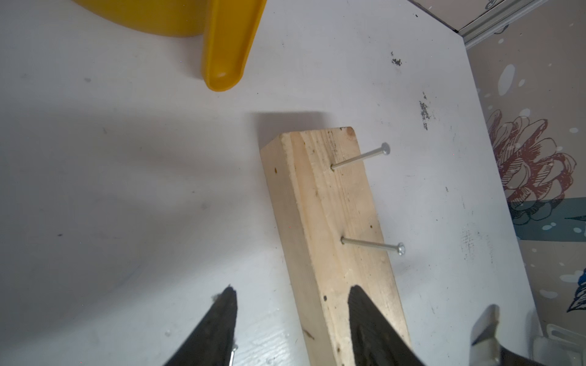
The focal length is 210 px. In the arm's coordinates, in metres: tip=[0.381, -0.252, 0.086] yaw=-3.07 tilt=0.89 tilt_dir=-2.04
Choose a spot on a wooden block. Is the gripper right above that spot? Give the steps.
Wooden block: pixel (322, 200)
Spot straight below the gripper: (241, 273)
Offset right in the image ~ 0.045 m
Offset up in the image ~ 0.049 m
Image right, in the arm's axes = (cos(yaw), sin(yaw)) = (cos(-3.07), sin(-3.07)) = (-0.997, -0.072)
Image up, in the arm's axes = (-sin(yaw), cos(yaw)) = (0.072, -0.997)
Move = offset right * image right + offset up * image up = 0.045 * (-0.997, -0.072) + 0.049 * (0.072, -0.997) = (-0.041, -0.052) m
New position = tip + move = (0.381, -0.252) + (-0.041, -0.052) = (0.340, -0.304) m
Distance to move = sqrt((-0.041)**2 + (-0.052)**2) = 0.066 m
Lined up (within 0.02 m)? 0.066 >= 0.02, so no
